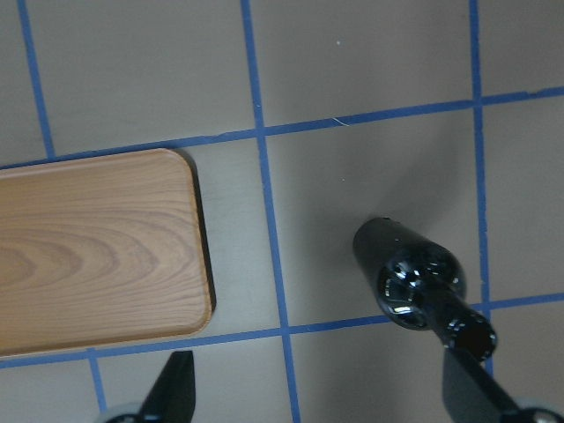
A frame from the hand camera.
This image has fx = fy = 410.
Estimate how far point [271, 116] lies from point [307, 351] in the physical scene.
about 0.284m
how far away is point [494, 34] from the camera in this shot
about 0.440m
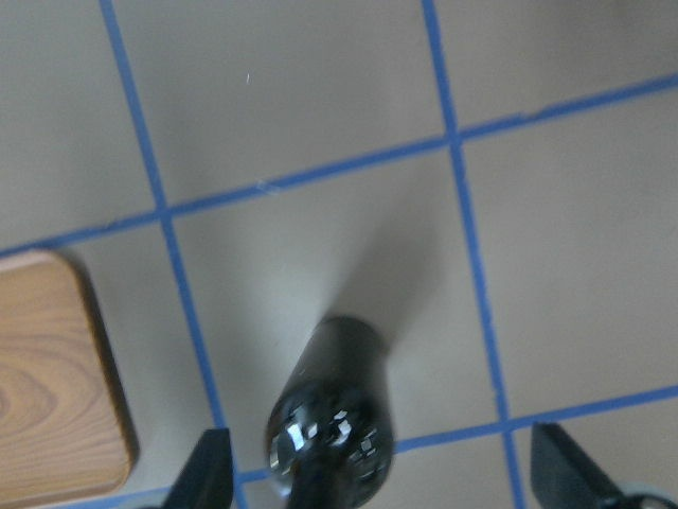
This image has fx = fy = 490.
Estimate how far point [161, 129] lies from point [603, 74] in the physical scene.
about 0.346m
how far away is point [181, 176] from the camera in this shot
about 0.403m
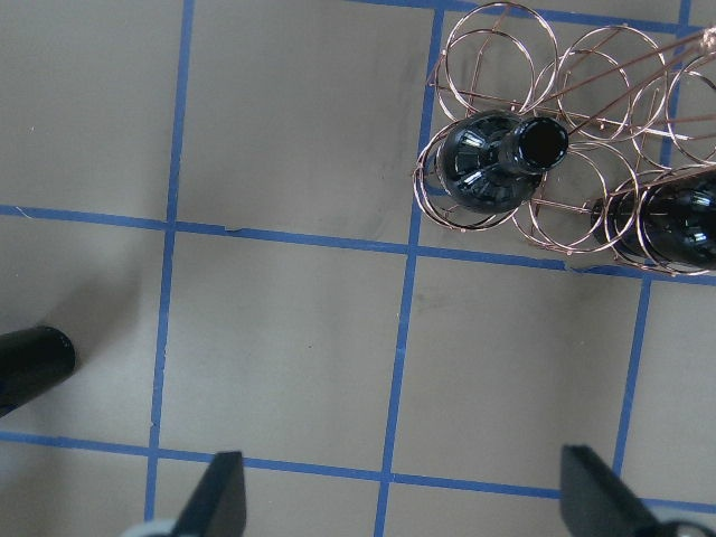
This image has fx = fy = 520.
Estimate how far point [412, 420] lies from point [186, 479] in the physical scene.
about 0.246m
how far away is point [186, 479] from the camera in this shot
about 0.547m
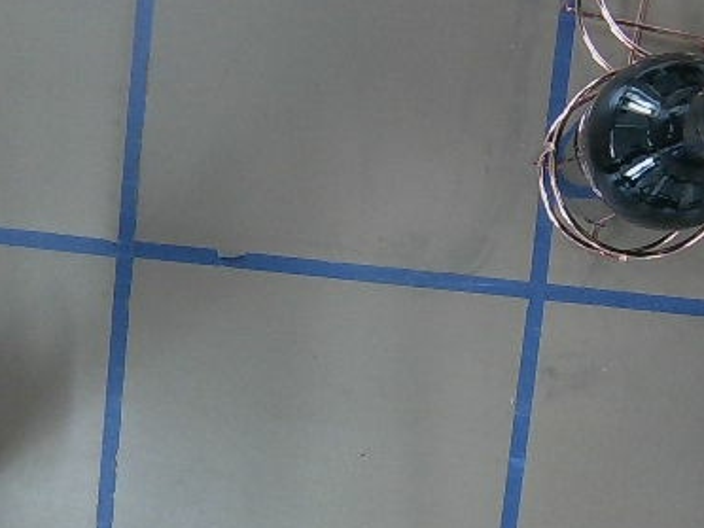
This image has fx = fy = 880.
Estimate how far point [12, 93] lies from point [457, 426] in the physical scene.
about 0.324m
how far away is point [21, 152] from the camera in this shot
about 0.545m
